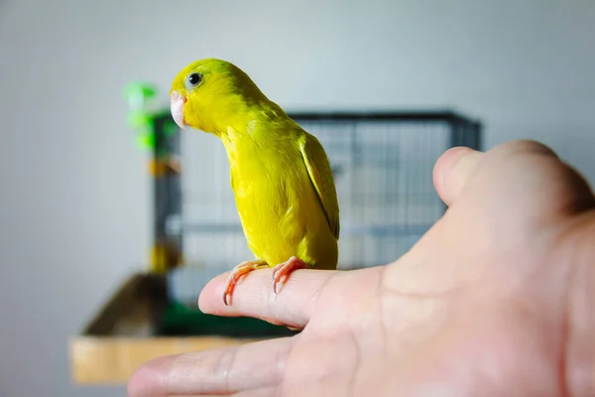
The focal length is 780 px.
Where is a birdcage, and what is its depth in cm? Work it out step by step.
Pixel: (359, 178)
Opposite edges: (169, 228), (478, 148)
Size in the image = √((478 − 169)² + (228 − 148)²) = 319 px
Actual size ≈ 42.0 cm
Distance = focal length × actual size / size in the image = 780 × 42.0 / 319 = 102.7 cm
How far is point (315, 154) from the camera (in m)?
0.434
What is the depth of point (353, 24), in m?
0.938
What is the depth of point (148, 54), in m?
0.881
